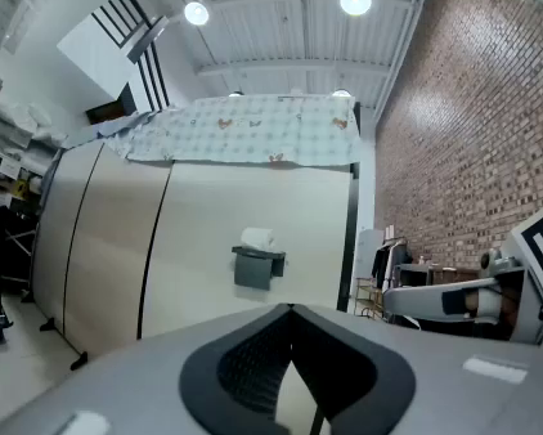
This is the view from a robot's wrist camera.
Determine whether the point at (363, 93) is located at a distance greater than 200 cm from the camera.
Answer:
yes
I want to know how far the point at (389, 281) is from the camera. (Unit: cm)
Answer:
251.8 cm
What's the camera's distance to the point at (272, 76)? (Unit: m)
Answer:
4.989 m
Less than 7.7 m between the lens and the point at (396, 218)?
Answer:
yes
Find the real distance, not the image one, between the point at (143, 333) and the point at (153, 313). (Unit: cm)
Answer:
15.1 cm
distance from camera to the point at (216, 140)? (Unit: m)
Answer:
0.921 m
